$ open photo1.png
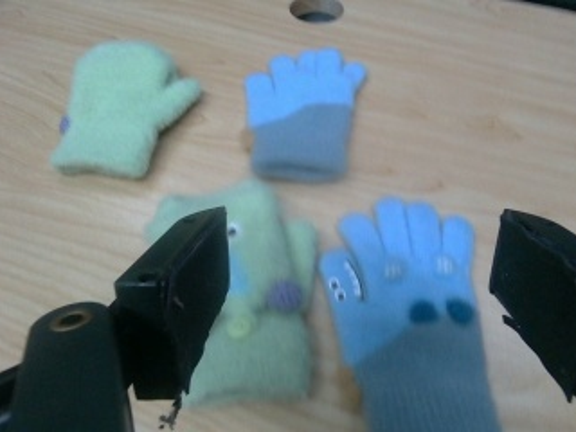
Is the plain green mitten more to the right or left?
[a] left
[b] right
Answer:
a
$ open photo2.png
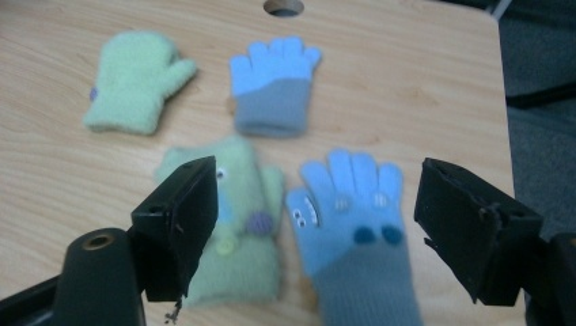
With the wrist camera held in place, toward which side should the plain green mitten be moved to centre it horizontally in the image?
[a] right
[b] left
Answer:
a
